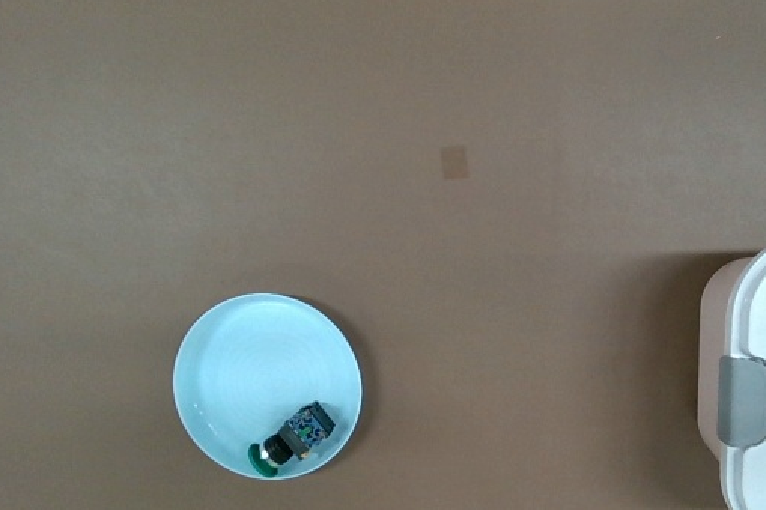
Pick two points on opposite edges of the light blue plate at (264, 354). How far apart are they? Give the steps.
True span ≈ 18.6 cm
Opposite edges: (173, 386), (360, 386)
Span in the image = 360 − 173 = 187 px
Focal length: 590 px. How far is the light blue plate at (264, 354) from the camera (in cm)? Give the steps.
Distance = focal length × true span ÷ span in the image = 590 × 18.6 ÷ 187 = 58.7 cm
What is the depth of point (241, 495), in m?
0.596
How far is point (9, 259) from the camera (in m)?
0.577
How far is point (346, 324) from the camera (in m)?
0.570
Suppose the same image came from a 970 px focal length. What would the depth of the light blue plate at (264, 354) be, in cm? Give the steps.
Distance = focal length × true span ÷ span in the image = 970 × 18.6 ÷ 187 = 96.5 cm
